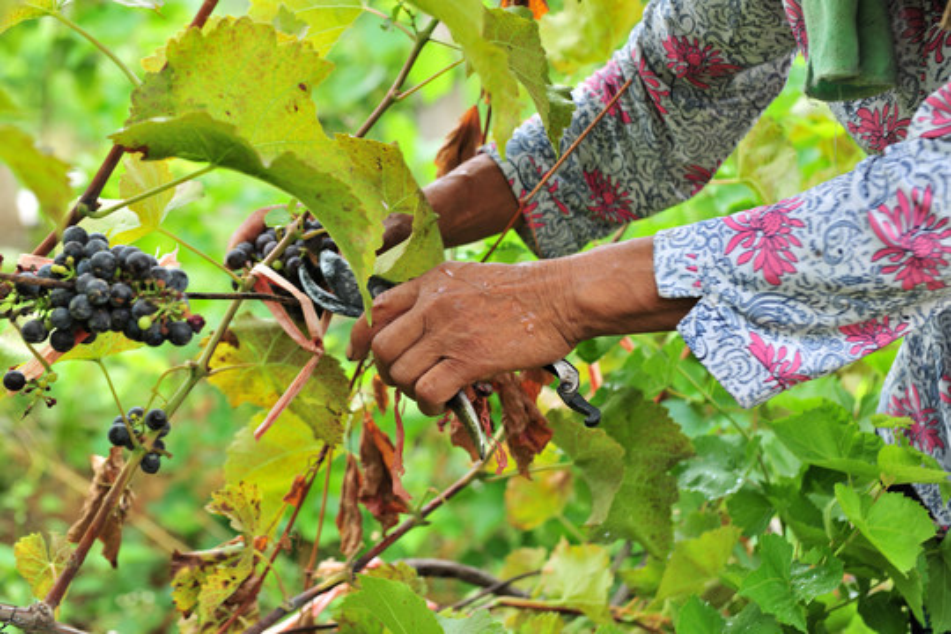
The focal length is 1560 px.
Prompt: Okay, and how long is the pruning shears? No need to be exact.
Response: Maybe 19 centimeters.

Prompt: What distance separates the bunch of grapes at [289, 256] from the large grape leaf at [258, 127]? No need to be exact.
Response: About 14 centimeters, straight-line.

